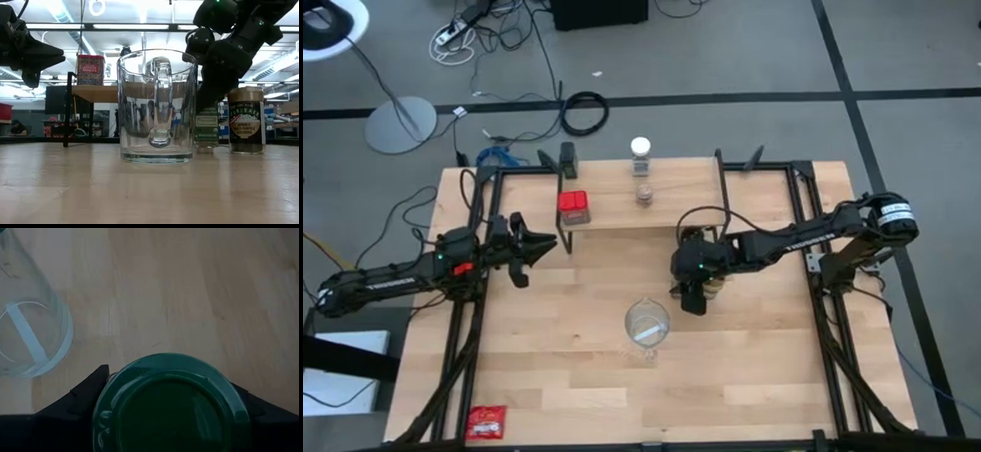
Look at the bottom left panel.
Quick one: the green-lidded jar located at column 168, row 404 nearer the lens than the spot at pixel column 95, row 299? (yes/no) yes
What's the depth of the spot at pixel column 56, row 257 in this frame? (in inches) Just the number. 8.4
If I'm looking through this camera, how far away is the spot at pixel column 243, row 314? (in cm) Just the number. 19.1
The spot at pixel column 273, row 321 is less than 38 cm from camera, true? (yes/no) yes
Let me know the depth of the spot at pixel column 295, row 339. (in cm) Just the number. 18.3
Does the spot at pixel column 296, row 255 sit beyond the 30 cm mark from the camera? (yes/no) no
